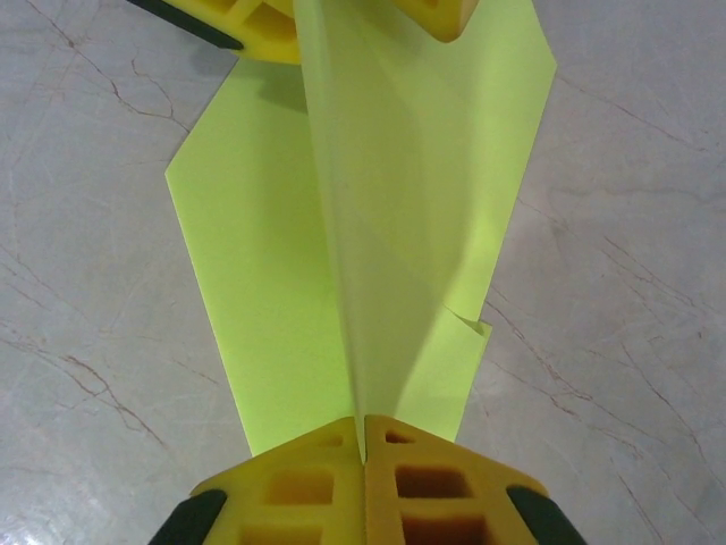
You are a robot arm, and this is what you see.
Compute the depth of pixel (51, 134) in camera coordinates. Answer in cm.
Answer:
about 12.3cm
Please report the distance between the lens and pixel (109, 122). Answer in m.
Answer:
about 0.126m
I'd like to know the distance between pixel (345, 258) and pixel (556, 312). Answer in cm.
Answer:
about 6.0cm
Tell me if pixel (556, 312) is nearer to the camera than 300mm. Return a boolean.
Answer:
true
